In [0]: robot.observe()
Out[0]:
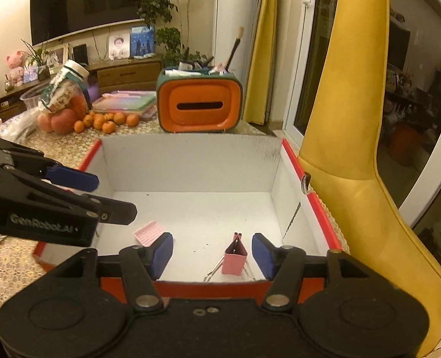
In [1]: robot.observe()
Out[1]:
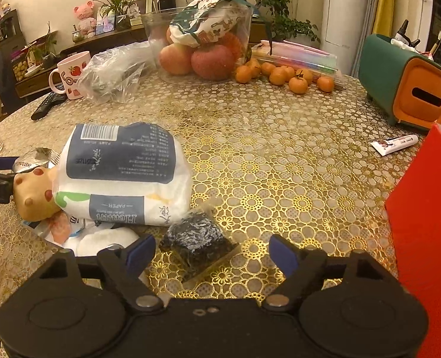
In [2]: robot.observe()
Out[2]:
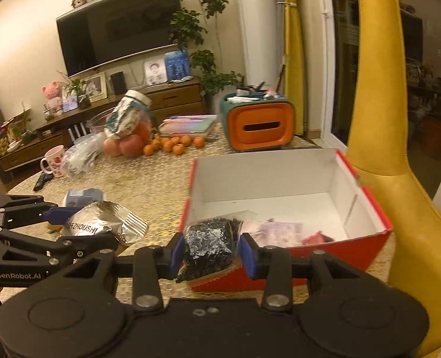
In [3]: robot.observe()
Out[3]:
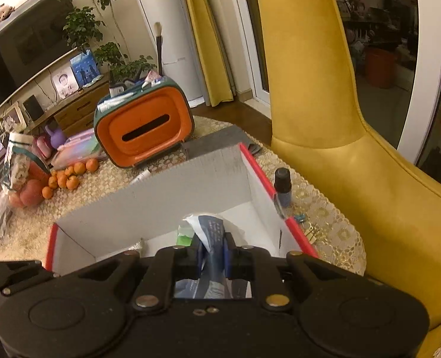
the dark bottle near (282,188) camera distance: 28.1 cm.
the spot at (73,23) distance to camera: 97.1 cm.
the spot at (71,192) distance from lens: 46.7 cm.
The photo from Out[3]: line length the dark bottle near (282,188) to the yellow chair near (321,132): 13.9 cm.
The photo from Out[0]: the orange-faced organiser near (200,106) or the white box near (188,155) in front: The white box.
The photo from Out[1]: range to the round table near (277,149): 25.5 cm.
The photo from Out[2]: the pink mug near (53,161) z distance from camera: 62.7 cm.
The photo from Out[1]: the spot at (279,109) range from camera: 32.0 cm.
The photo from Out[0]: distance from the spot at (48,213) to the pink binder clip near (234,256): 18.8 cm.
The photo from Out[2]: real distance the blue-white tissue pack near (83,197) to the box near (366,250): 53.2 cm.
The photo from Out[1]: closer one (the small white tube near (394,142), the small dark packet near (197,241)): The small dark packet.
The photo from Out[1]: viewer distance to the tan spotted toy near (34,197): 13.8 cm.
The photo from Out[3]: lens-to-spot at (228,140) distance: 43.3 cm.
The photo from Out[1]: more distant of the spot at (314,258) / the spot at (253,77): The spot at (253,77).
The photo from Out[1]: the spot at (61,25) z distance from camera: 131.9 cm.
